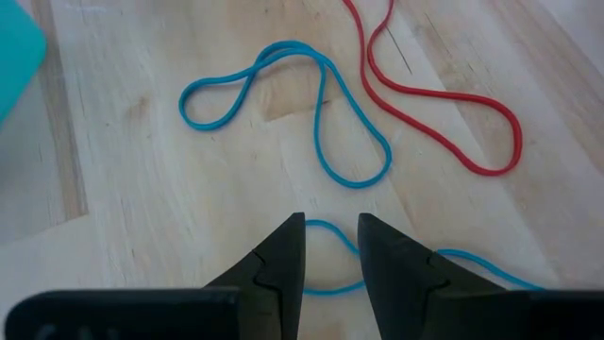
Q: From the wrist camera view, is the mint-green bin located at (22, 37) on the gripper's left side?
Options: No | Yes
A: Yes
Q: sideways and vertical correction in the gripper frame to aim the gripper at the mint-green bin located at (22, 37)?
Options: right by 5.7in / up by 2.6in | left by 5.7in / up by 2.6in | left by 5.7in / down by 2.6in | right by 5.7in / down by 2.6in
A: left by 5.7in / up by 2.6in
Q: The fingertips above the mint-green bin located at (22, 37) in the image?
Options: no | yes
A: no
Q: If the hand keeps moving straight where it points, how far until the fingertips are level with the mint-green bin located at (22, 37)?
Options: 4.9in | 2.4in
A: 2.4in
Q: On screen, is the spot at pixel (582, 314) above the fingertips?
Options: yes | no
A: no
